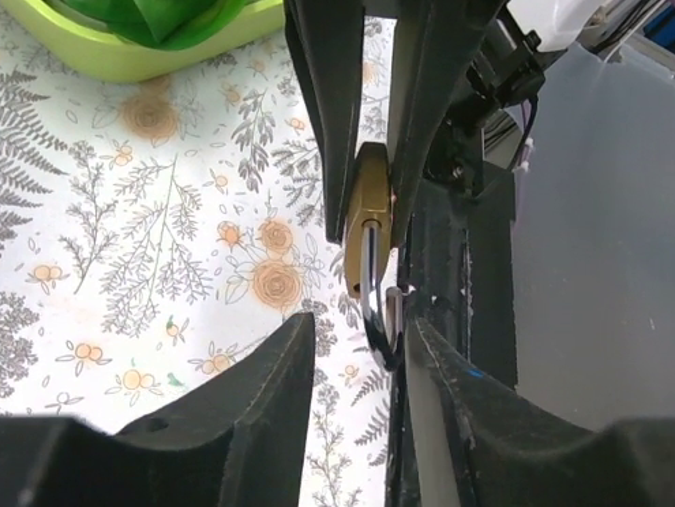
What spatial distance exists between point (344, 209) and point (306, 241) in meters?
0.29

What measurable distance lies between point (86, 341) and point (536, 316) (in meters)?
0.41

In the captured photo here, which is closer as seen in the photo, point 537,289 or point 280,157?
point 280,157

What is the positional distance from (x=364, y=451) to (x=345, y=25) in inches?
13.68

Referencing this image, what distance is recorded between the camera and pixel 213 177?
44.7 centimetres

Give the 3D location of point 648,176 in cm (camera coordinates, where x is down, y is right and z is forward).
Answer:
(-10.6, 42.7, 71.2)

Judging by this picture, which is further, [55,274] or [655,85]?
[655,85]

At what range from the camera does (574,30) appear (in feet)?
1.44

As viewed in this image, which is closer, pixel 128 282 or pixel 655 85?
pixel 128 282

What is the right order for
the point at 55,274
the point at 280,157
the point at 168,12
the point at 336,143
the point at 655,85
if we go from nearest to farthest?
the point at 336,143
the point at 168,12
the point at 55,274
the point at 280,157
the point at 655,85

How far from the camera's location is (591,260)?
597mm

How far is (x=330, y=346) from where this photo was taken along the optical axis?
43.0cm

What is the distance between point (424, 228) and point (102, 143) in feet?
0.95

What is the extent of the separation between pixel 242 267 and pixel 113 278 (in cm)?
9.3

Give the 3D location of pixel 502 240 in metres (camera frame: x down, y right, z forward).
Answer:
(-0.013, 0.172, 0.550)

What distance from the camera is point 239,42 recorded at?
49.0 cm

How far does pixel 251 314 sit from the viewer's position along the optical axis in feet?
1.36

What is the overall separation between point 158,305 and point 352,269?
0.886 ft

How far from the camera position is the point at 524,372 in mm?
498

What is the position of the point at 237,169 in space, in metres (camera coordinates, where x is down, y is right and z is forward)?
(-0.071, -0.084, 0.459)

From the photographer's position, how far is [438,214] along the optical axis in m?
0.53

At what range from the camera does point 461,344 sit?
1.579 ft

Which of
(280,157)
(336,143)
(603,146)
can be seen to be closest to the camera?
(336,143)
